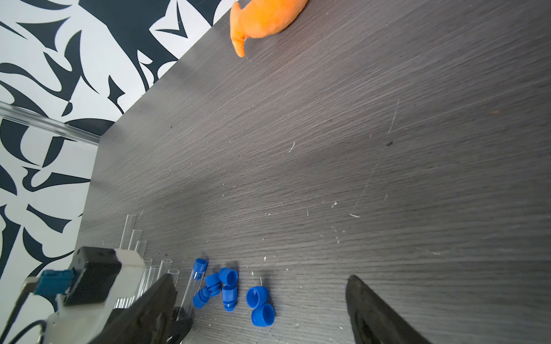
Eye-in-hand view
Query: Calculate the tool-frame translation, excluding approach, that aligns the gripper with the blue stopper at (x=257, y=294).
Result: Left 0.4 in, down 3.5 in.
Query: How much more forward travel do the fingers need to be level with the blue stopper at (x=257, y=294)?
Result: Around 2.1 in.
